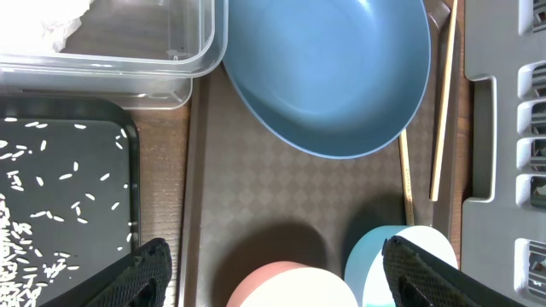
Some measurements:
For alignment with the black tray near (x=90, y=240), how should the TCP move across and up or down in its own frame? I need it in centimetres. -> 13.4 cm to the left, then 7.2 cm down
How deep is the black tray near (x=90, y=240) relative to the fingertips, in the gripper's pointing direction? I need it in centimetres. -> 8.1 cm
